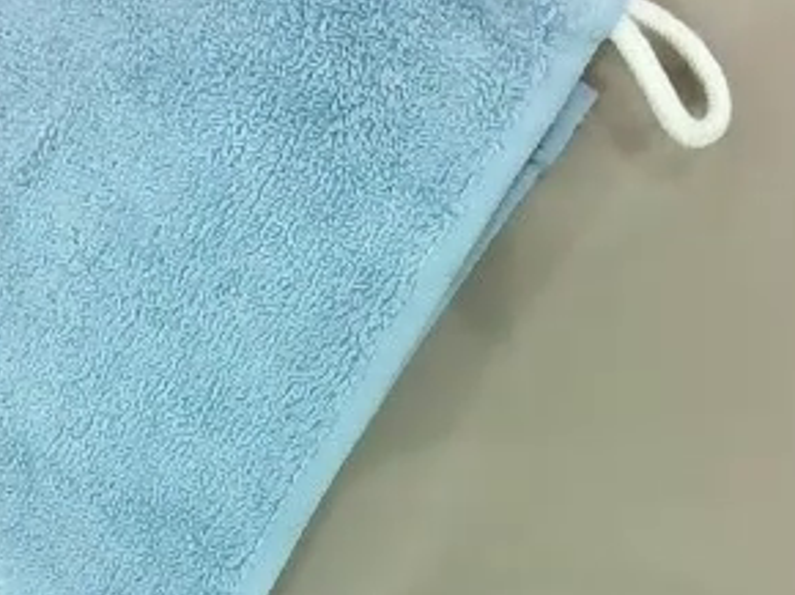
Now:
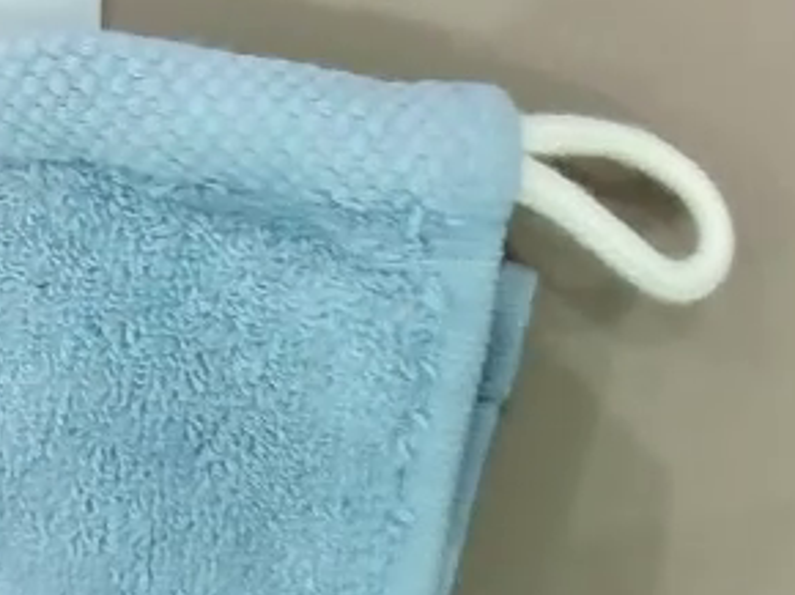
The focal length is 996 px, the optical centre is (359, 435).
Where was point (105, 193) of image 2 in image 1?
out of view
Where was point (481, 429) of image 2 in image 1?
[523, 181]
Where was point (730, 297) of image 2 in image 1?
[712, 166]
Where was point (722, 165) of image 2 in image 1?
[736, 81]
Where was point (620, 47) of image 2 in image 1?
out of view
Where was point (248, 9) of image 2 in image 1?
out of view
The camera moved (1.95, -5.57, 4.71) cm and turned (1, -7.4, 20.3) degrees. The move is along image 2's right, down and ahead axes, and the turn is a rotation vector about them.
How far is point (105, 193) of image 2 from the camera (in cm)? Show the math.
In image 1: out of view, so can't triangulate
Depth ≈ 11.9 cm
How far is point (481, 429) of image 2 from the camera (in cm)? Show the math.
In image 1: (523, 181)
Lens distortion: small
Corrected for the turn = (523, 181) rotated by (-1, 7.4, -20.3) degrees = (556, 129)
Disparity in y = 129 - 429 = -300 px
Pixels from centre = 129 - 435 = -306 px
Depth = (focal length · move down - pixels from centre · move ahead) / disparity = (996 · (-5.57) - (-306) · 4.71) / (-300) = (-5547.72 - (-1441.26)) / (-300) = -4106.46 / (-300) = 13.7 cm
